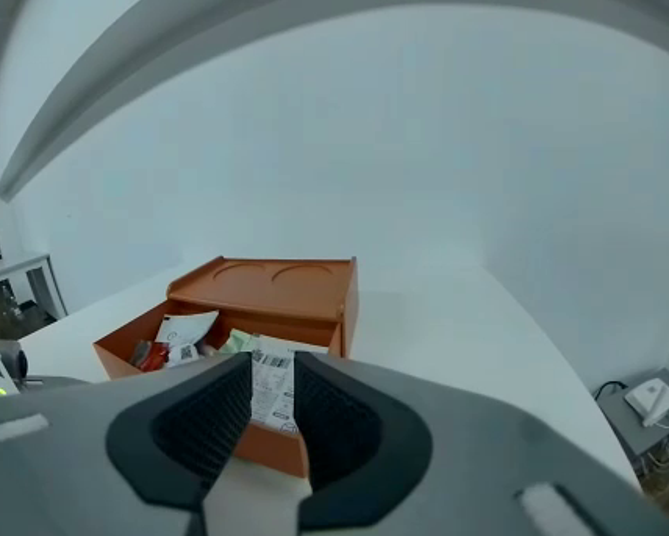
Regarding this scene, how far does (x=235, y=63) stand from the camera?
36.8 centimetres

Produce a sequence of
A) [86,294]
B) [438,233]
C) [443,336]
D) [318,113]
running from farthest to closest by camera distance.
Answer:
[86,294] → [438,233] → [318,113] → [443,336]

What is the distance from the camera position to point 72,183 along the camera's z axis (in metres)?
0.593

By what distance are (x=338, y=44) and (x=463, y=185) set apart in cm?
35.0

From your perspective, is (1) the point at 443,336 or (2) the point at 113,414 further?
(1) the point at 443,336

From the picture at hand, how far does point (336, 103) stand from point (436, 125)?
18.6 centimetres

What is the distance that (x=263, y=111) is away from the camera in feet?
1.336

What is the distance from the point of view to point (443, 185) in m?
0.416

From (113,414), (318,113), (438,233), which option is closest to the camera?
(113,414)

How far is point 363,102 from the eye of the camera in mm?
378

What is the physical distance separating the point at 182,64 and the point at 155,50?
134mm

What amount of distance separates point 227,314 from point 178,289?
0.329 feet

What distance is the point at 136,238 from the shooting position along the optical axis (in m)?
0.613

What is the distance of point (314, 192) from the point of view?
462 mm

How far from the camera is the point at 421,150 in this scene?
1.306 feet

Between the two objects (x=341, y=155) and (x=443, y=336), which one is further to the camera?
(x=341, y=155)

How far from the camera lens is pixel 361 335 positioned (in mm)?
326

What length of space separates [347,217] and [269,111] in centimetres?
27.4

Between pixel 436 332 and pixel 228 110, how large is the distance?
0.572 m

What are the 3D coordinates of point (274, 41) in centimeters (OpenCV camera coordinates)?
(-9.7, -46.0, 34.3)

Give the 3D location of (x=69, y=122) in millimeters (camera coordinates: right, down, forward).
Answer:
(-1083, -603, 479)

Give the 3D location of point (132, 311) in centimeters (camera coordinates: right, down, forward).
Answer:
(-42.0, 10.7, 38.4)

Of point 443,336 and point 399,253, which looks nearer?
point 443,336
